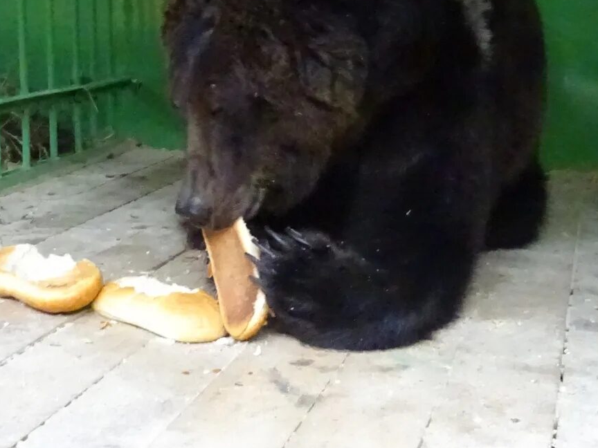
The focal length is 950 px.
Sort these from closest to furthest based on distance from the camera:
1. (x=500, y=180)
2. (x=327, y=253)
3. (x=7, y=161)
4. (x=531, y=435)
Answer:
(x=531, y=435)
(x=327, y=253)
(x=500, y=180)
(x=7, y=161)

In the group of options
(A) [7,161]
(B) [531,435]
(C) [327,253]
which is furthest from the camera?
(A) [7,161]

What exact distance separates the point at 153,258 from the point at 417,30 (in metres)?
0.86

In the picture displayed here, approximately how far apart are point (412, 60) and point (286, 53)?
36cm

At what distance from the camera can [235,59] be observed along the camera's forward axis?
1881 millimetres

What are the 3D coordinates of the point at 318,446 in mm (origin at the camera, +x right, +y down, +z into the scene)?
(29, 335, 1477)

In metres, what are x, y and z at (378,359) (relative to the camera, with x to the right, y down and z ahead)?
(0.15, 0.25, 1.82)

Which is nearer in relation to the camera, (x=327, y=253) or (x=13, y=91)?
(x=327, y=253)

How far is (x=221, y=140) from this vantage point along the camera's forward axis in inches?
75.4

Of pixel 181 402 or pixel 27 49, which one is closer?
pixel 181 402

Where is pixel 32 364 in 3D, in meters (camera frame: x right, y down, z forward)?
(-0.48, 0.25, 1.74)

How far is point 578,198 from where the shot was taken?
3.17 meters

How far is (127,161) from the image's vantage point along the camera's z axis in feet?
11.5

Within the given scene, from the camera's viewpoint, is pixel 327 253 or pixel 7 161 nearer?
pixel 327 253

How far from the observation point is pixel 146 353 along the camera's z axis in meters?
1.82

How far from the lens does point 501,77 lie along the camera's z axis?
2.43 metres

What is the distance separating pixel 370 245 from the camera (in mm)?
2028

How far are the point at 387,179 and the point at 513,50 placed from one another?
2.20 ft

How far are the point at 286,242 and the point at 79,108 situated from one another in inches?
74.1

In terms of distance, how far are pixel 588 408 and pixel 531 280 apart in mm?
729

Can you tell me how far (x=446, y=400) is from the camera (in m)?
1.65

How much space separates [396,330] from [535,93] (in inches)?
44.5

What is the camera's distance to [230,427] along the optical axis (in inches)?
60.1
